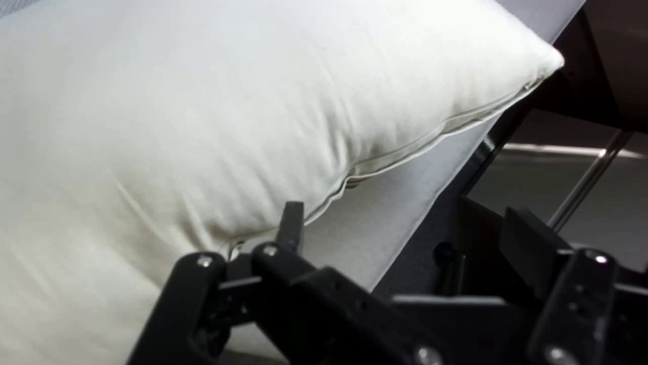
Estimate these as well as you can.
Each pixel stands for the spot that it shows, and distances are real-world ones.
I'm wondering how far the point at column 184, row 48 is from the point at column 311, row 89.
approx. 3.1 inches

Judging by depth only, is the point at column 184, row 48 nearer to the viewer than the point at column 169, row 338? Answer yes or no.
no

How far away does the point at column 540, row 149 sit from the point where this was shot?
approx. 42.5 inches

what is distance of the point at column 126, row 196 to the camera
approx. 7.9 inches

which is nearer, the point at column 443, row 336 or the point at column 59, row 228
the point at column 443, row 336

